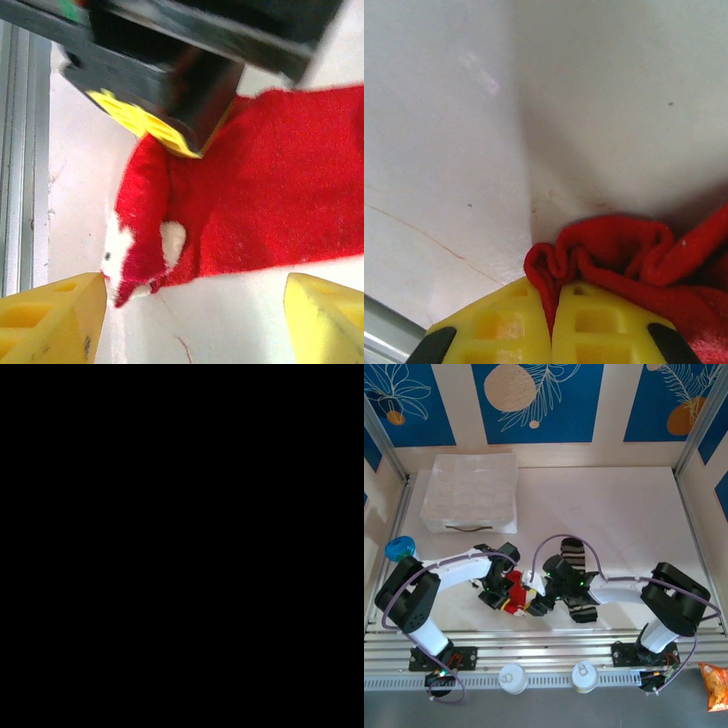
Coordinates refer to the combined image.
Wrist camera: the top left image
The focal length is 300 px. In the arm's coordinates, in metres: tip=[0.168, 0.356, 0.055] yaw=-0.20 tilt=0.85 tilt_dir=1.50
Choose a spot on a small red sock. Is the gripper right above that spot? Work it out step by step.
Small red sock: at (299, 174)
Spot straight below the gripper: (209, 292)
Offset right in the image ~ 0.046 m
Offset up in the image ~ 0.055 m
Image right, in the arm's axes = (cos(yaw), sin(yaw)) = (cos(-0.20), sin(-0.20)) = (0.980, -0.199)
Image up, in the arm's axes = (-sin(yaw), cos(yaw)) = (0.199, 0.980)
Move = offset right * image right + offset up * image up = 0.046 * (0.980, -0.199) + 0.055 * (0.199, 0.980) = (0.056, 0.045) m
New position = tip + move = (0.168, 0.356) + (0.056, 0.045) = (0.224, 0.401) m
Length of the move = sqrt(0.056**2 + 0.045**2) = 0.072 m
Lined up (within 0.02 m)? 0.072 >= 0.02, so no
